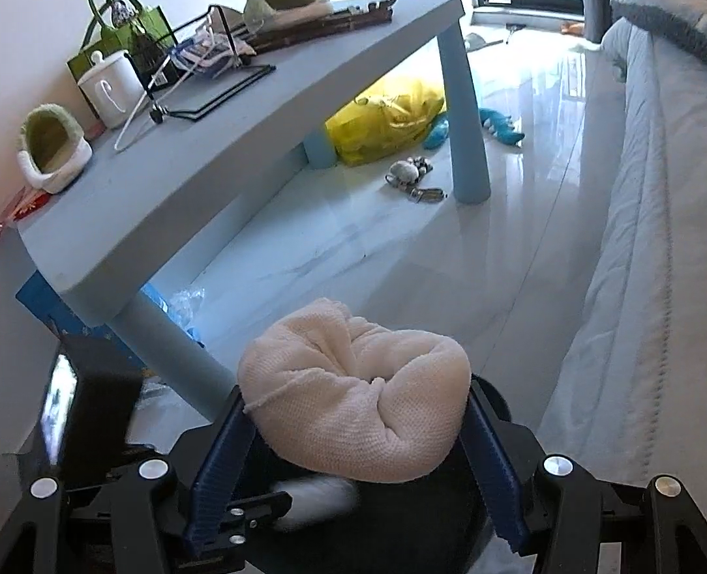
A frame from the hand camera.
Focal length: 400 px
Of pixel (x=300, y=131) and pixel (x=625, y=268), the one with the larger depth is pixel (x=300, y=131).
Measured from the camera, pixel (x=593, y=30) is 1.222 meters away.
Straight-line distance, pixel (x=625, y=268) to pixel (x=682, y=378): 0.137 meters.
From pixel (x=593, y=30) to pixel (x=270, y=412) it is 1.905 meters.
The nearer to the camera, of pixel (x=682, y=378) and pixel (x=187, y=311), is pixel (x=682, y=378).
In camera coordinates, pixel (x=447, y=350) has a depth of 0.111 meters.
In camera coordinates, pixel (x=270, y=412) has a depth of 0.102 meters.
Between pixel (x=447, y=350) and pixel (x=187, y=311), the distance is 0.863 meters.
